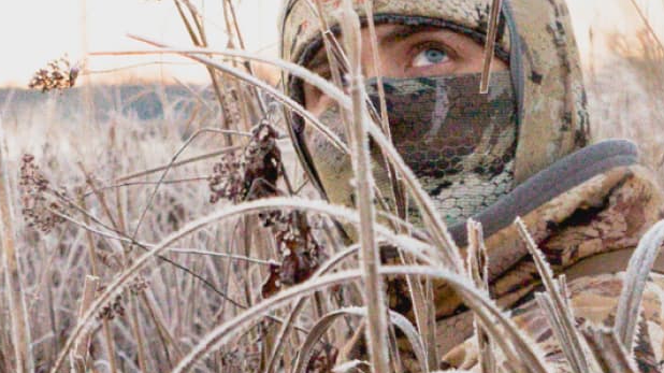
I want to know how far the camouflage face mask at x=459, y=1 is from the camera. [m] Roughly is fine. 2.0
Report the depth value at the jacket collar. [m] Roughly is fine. 1.8
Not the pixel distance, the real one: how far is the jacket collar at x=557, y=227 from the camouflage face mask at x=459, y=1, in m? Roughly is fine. 0.3
